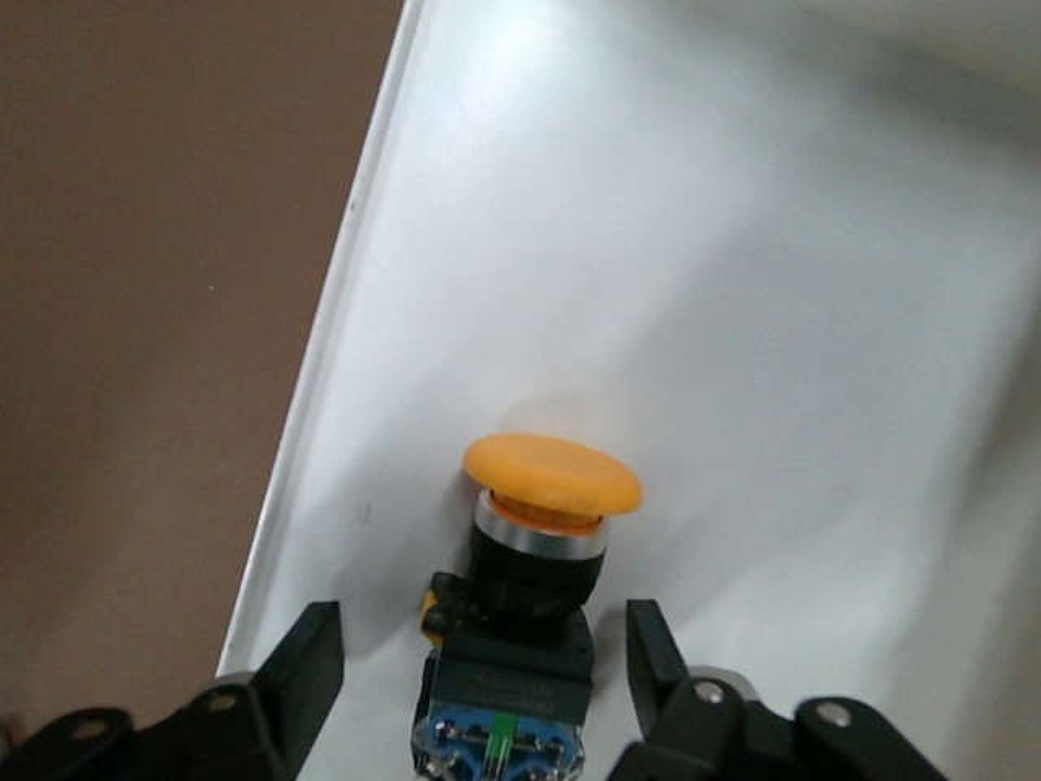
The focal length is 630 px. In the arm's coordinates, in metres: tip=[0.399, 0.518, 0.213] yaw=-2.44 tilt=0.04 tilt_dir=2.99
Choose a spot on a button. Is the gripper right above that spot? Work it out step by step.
Button: at (527, 612)
Spot straight below the gripper: (483, 622)
Gap right in the picture ~ 0.010 m
Gap up in the picture ~ 0.020 m
Picture right, in the arm's axes = (cos(yaw), sin(yaw)) = (cos(-2.44), sin(-2.44)) = (-0.764, -0.645)
Picture up, in the arm's axes = (-sin(yaw), cos(yaw)) = (0.645, -0.764)
Move = gap right * picture right + gap up * picture up = 0.010 * (-0.764, -0.645) + 0.020 * (0.645, -0.764) = (0.005, -0.022) m
Goal = tip + move = (0.399, 0.518) + (0.005, -0.022) = (0.404, 0.496) m
Distance to move = sqrt(0.005**2 + (-0.022)**2) = 0.023 m
Lined up (within 0.02 m)? 0.023 >= 0.02, so no
